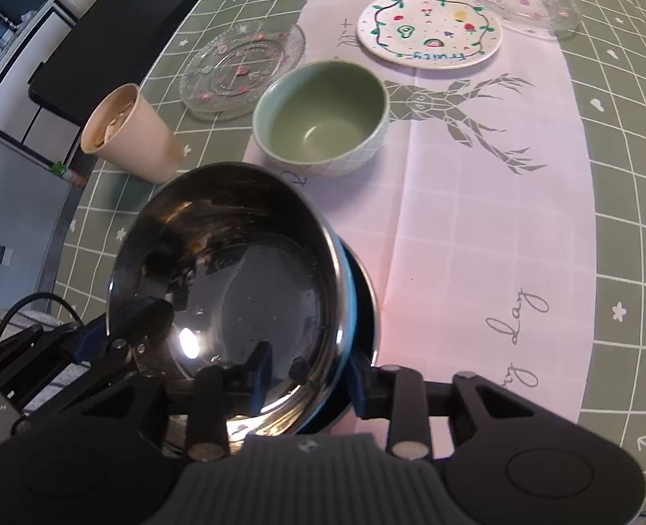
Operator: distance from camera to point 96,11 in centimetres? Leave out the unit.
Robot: 33.5
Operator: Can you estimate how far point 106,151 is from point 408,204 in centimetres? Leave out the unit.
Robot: 24.6
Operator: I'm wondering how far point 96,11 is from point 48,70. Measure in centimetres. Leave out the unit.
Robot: 14.1
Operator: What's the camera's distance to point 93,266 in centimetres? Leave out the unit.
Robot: 31.4
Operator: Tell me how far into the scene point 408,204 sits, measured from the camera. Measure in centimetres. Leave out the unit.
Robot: 24.3
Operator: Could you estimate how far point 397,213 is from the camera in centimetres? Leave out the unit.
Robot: 24.3
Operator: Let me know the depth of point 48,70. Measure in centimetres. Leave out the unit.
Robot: 28.9
